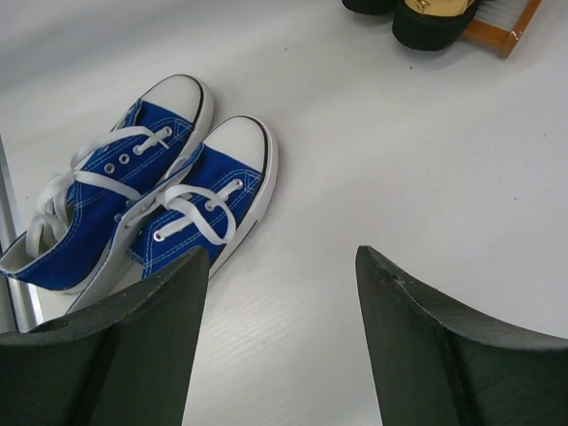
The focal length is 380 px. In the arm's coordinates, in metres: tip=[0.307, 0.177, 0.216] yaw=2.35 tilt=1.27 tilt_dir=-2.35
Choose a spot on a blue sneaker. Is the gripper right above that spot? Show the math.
Blue sneaker: at (62, 251)
Going straight down, the gripper lands at: (298, 317)
Error right in the image ≈ -0.192 m
Error up in the image ≈ 0.046 m
Image right, in the arm's axes = (cos(yaw), sin(yaw)) = (cos(2.35), sin(2.35)) = (-0.703, 0.711)
Image up, in the arm's axes = (-sin(yaw), cos(yaw)) = (-0.711, -0.703)
Move = error right × image right + error up × image up = -0.192 × (-0.703, 0.711) + 0.046 × (-0.711, -0.703) = (0.102, -0.169) m
Goal = tip + move = (0.307, 0.177) + (0.102, -0.169) = (0.409, 0.008) m
Length of the move = √(0.102² + (-0.169)²) = 0.197 m
Lined up (within 0.02 m)? 0.197 ≥ 0.02, so no
